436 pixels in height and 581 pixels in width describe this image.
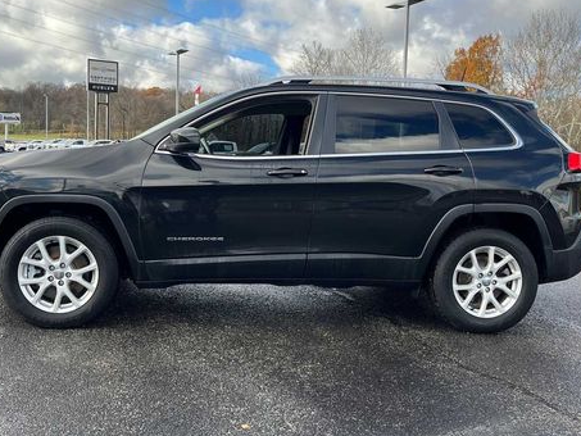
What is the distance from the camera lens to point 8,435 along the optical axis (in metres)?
2.64

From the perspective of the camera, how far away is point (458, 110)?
4.35m

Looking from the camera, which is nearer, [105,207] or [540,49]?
[105,207]

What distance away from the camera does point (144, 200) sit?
154 inches

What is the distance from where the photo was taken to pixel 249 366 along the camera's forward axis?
141 inches

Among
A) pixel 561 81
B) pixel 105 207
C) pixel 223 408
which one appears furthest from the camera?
pixel 561 81

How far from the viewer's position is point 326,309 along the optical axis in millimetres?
4883

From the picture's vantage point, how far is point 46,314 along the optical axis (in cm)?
400

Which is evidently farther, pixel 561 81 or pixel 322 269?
pixel 561 81

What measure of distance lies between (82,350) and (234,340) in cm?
104

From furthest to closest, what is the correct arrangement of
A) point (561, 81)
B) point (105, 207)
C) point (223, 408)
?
point (561, 81)
point (105, 207)
point (223, 408)

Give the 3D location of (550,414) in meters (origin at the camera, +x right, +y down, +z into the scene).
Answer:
(1.42, 1.08, 3.12)

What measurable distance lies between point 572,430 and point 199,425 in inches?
76.0

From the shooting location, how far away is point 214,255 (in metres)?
4.01

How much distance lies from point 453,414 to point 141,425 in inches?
65.1

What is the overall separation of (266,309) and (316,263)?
0.94 m

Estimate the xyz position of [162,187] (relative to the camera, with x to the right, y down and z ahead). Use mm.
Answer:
(-909, -214, 3918)

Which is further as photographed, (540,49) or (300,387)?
(540,49)

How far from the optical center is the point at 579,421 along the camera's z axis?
306cm

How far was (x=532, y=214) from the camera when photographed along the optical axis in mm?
4280

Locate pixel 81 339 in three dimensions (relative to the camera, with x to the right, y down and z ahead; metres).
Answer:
(-1.48, 0.86, 3.90)

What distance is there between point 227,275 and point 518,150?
7.89 ft

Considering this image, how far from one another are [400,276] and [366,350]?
65 cm
